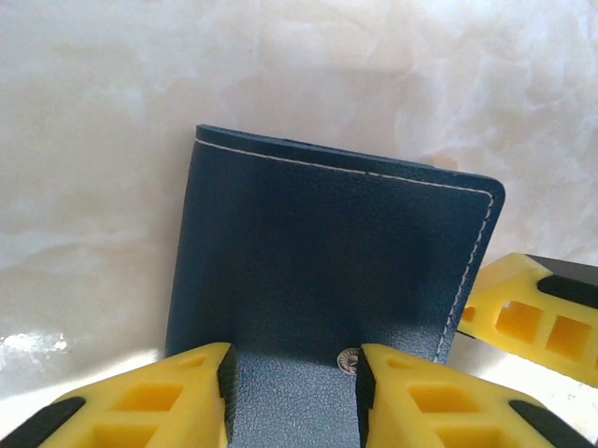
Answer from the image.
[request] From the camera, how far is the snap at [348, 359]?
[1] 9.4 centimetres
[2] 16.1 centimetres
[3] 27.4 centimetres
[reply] [1] 9.4 centimetres
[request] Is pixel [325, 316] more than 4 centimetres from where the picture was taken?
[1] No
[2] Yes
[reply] [2] Yes
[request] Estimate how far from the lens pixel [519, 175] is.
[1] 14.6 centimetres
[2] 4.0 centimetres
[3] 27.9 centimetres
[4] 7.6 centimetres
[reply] [1] 14.6 centimetres
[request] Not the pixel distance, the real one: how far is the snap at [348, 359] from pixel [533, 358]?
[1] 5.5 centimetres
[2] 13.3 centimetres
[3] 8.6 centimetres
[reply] [1] 5.5 centimetres
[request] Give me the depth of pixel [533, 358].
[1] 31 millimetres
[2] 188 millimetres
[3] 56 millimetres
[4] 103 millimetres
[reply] [4] 103 millimetres
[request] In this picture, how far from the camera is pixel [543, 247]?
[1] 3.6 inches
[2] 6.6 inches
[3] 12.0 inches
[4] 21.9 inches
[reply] [2] 6.6 inches
